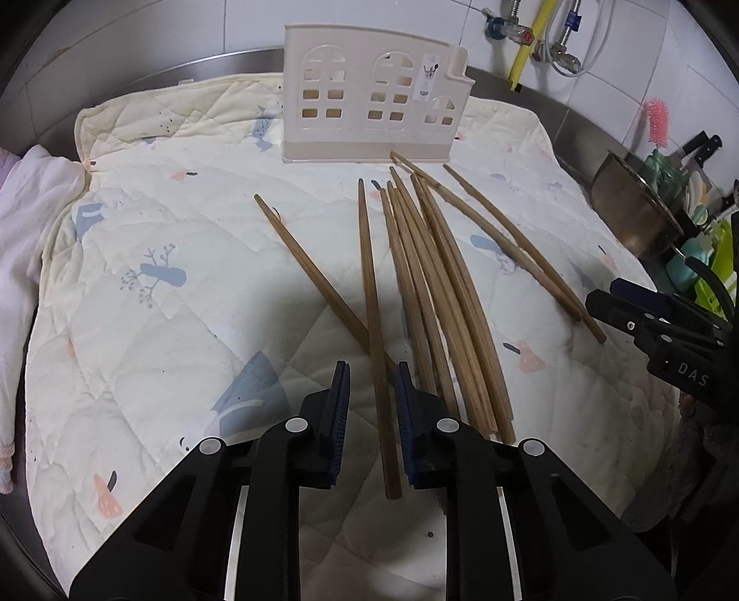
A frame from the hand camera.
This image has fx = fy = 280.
**Tell me whether the cream utensil holder located at x=373, y=102 is closer to the camera than the quilted mat located at x=153, y=352. Return a boolean.**
False

**What's the difference between how far pixel x=236, y=242 is and how far pixel x=144, y=396 is from the camera? Answer in cm.**
Pixel x=236, y=242 is 7.2cm farther back.

**Which is closer to where the photo was taken from, the single chopstick located at x=375, y=323 or pixel x=607, y=210?**
It looks like the single chopstick located at x=375, y=323 is nearer.

**Pixel x=487, y=167 vs pixel x=476, y=264: is the first one farther from the camera? Return a boolean.**
True

**What's the camera's distance to pixel x=559, y=361? Answer in cm.**
Roughly 16.4cm from the viewpoint.

